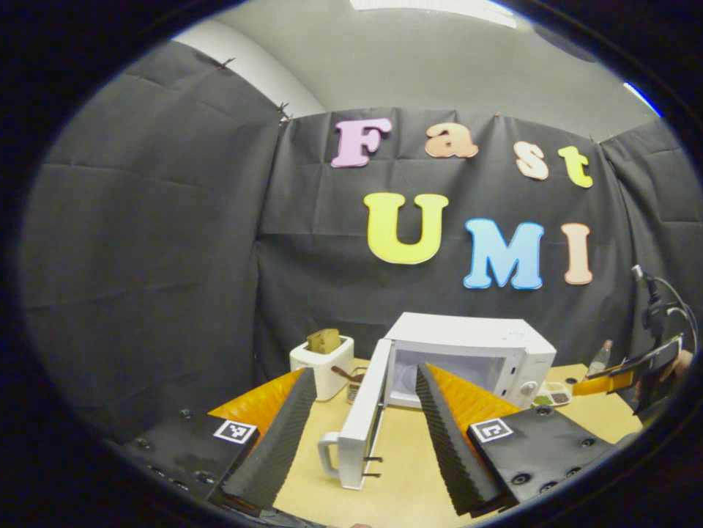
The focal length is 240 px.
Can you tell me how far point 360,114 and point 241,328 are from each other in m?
1.394

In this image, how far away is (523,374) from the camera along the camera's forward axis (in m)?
0.384

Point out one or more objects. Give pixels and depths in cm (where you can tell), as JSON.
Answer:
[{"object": "white toaster", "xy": [322, 364], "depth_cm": 57.9}, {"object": "wooden counter", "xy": [403, 469]}, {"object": "microwave oven", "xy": [476, 356]}, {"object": "microwave door", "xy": [360, 418]}]

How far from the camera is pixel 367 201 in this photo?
987mm

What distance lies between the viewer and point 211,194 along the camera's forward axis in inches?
31.81

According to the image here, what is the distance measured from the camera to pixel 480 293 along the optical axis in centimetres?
84.7

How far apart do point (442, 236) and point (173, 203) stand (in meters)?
1.072

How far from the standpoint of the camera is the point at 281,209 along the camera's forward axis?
106.2 cm

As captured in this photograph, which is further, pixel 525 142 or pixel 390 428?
pixel 525 142

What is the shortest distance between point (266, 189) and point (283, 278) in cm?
52.1

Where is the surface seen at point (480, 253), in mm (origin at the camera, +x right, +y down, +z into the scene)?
(527, -51, 859)

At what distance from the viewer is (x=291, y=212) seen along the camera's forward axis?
1053 mm

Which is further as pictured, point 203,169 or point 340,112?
point 340,112

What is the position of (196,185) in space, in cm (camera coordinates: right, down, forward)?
(-62.4, -35.5, 73.7)

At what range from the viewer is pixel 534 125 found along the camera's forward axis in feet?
2.506

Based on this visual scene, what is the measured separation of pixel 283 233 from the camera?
105.2 centimetres

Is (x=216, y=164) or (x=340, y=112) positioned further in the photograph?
(x=340, y=112)

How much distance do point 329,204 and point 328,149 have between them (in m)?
0.365
